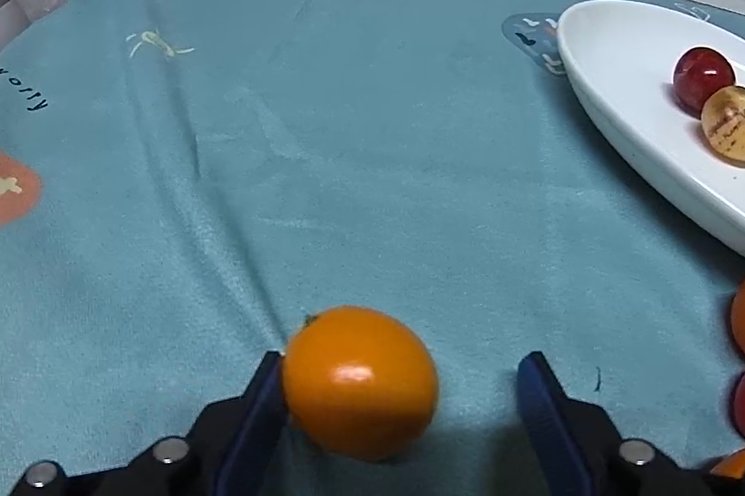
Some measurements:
[request] Would the dark red fruit seen at <702, 72> need a longer hook than the orange seen at <357, 373> to pull it in to the camera?
[reply] Yes.
[request] Which side of the orange seen at <357, 373> would I tap, right or left as seen in the image, to move it farther from the dark red fruit seen at <702, 72>?
[reply] Right.
[request] Which direction, right or left as seen in the image, should the orange seen at <357, 373> be nudged to get it closer to the dark red fruit seen at <702, 72>?
[reply] Right.
